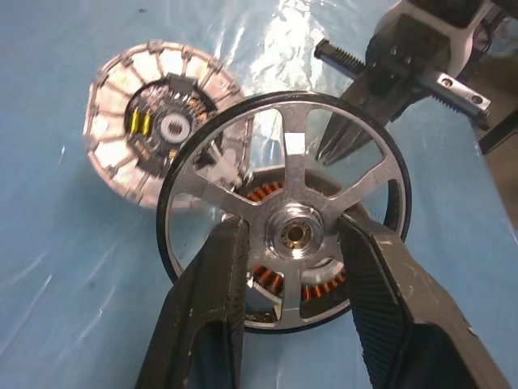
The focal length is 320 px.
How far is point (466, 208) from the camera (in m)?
0.303
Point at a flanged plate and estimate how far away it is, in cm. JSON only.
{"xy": [154, 95], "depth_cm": 17.4}
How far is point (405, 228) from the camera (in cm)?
11.7
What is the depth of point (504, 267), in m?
0.275
